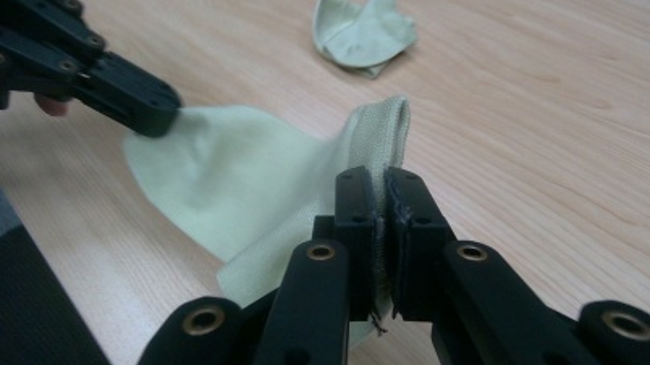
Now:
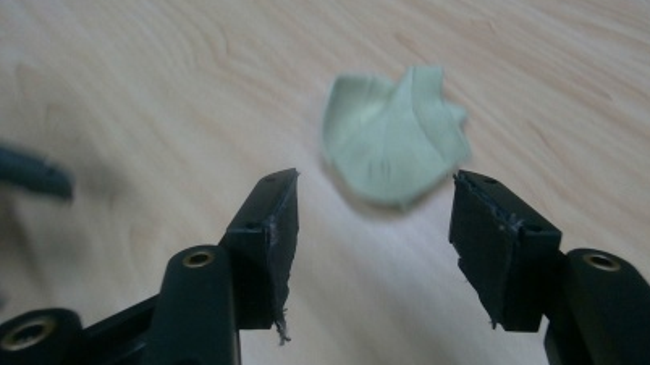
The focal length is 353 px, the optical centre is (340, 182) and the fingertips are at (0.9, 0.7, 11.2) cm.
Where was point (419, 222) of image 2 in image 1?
[385, 83]
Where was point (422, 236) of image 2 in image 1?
[388, 90]
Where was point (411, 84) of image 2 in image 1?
[374, 2]
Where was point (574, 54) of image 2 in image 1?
out of view
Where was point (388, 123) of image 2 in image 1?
[360, 25]
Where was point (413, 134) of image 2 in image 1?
[377, 30]
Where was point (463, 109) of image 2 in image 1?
[411, 18]
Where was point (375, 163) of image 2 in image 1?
[353, 47]
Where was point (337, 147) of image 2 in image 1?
[325, 41]
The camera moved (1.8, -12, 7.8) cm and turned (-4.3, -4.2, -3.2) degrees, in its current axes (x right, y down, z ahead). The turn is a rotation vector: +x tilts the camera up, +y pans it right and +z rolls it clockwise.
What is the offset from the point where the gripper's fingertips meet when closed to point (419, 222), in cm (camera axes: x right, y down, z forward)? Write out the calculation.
Match in image 1: (385, 83)
Lens distortion: small
Corrected for the turn = (385, 83) rotated by (4.3, 4.2, 3.2) degrees = (419, 56)
Parallax in y = 56 − 222 = -166 px
Pixels from centre = 56 − 182 = -126 px
Depth = (focal length × move down − pixels from centre × move ahead) / parallax = (353 × (-12) − (-126) × 7.8) / (-166) = (-4236 − (-982.8)) / (-166) = -3253.2 / (-166) = 19.6 cm
Right of the camera = (x − centre x) × depth / focal length = (419 − 340) × 19.6 / 353 = 4.4 cm
Down from the camera = (y − centre y) × depth / focal length = (222 − 182) × 19.6 / 353 = 2.2 cm
From the fingertips = (right, down, depth) − fingertips = (4.4, 2.2, 19.6) − (0.9, 0.7, 11.2) = (3.5, 1.5, 8.4) cm
Between the fingers? no
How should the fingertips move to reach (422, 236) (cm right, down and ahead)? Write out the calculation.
Match in image 1: (388, 90)
Lens distortion: small
Corrected for the turn = (388, 90) rotated by (4.3, 4.2, 3.2) degrees = (422, 63)
Parallax in y = 63 − 236 = -173 px
Pixels from centre = 63 − 182 = -119 px
Depth = (focal length × move down − pixels from centre × move ahead) / parallax = (353 × (-12) − (-119) × 7.8) / (-173) = (-4236 − (-928.2)) / (-173) = -3307.8 / (-173) = 19.1 cm
Right of the camera = (x − centre x) × depth / focal length = (422 − 340) × 19.1 / 353 = 4.4 cm
Down from the camera = (y − centre y) × depth / focal length = (236 − 182) × 19.1 / 353 = 2.9 cm
From the fingertips = (right, down, depth) − fingertips = (4.4, 2.9, 19.1) − (0.9, 0.7, 11.2) = (3.5, 2.2, 7.9) cm
Between the fingers? no
